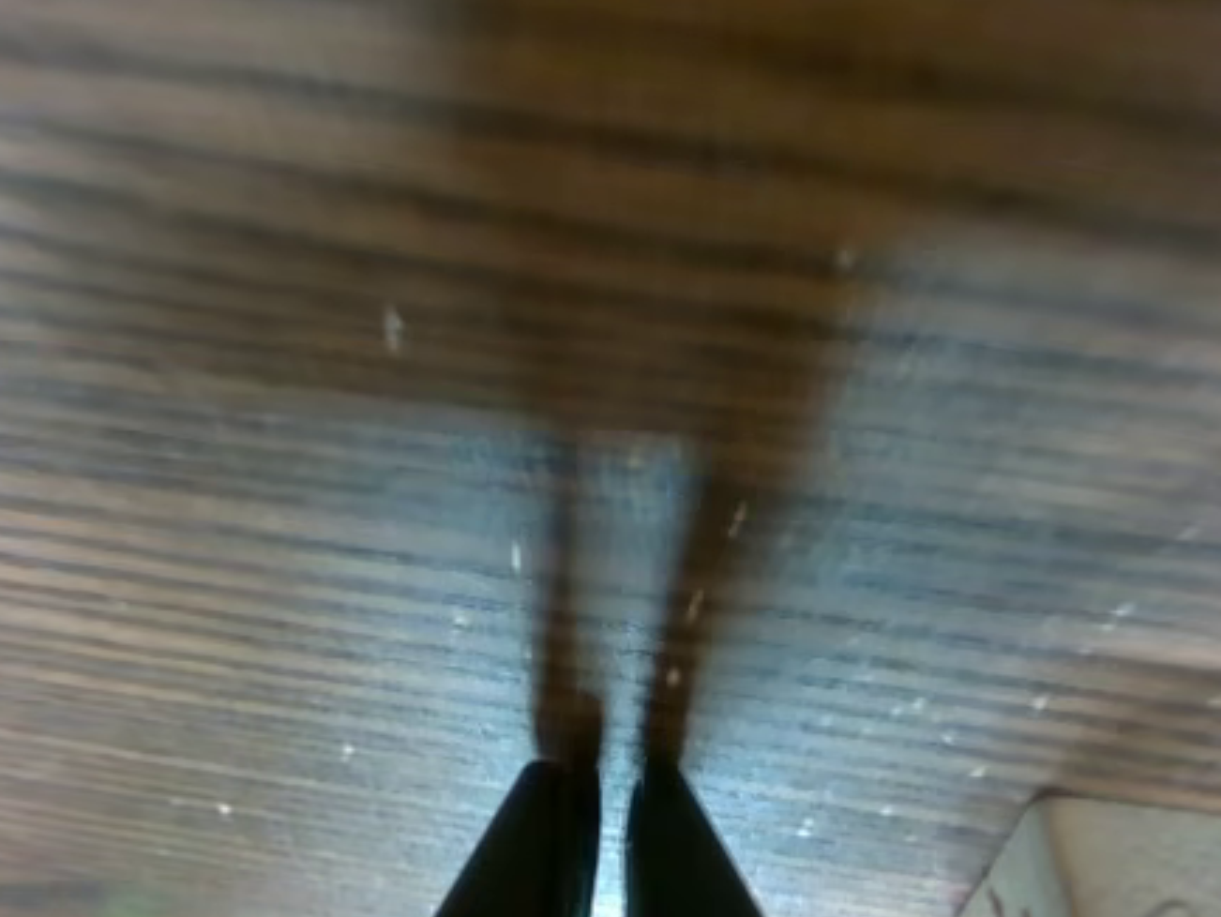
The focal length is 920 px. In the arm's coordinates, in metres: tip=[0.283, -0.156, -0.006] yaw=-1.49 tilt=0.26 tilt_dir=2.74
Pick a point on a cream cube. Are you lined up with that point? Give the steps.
Cream cube: at (1185, 895)
Going straight down, the gripper lands at: (576, 780)
Offset right in the image ≈ 0.057 m
Offset up in the image ≈ 0.006 m (as if seen from straight overhead; perspective puts the point's pixel below the landing spot)
Image right, in the arm's axes = (cos(yaw), sin(yaw)) = (cos(-1.49), sin(-1.49)) = (0.081, -0.997)
Image up, in the arm's axes = (-sin(yaw), cos(yaw)) = (0.997, 0.081)
Move = offset right * image right + offset up * image up = 0.057 * (0.081, -0.997) + 0.006 * (0.997, 0.081) = (0.011, -0.056) m
New position = tip + move = (0.283, -0.156) + (0.011, -0.056) = (0.294, -0.212) m
Distance to move = sqrt(0.011^2 + (-0.056)^2) = 0.057 m
Lined up (within 0.02 m)? 0.057 >= 0.02, so no
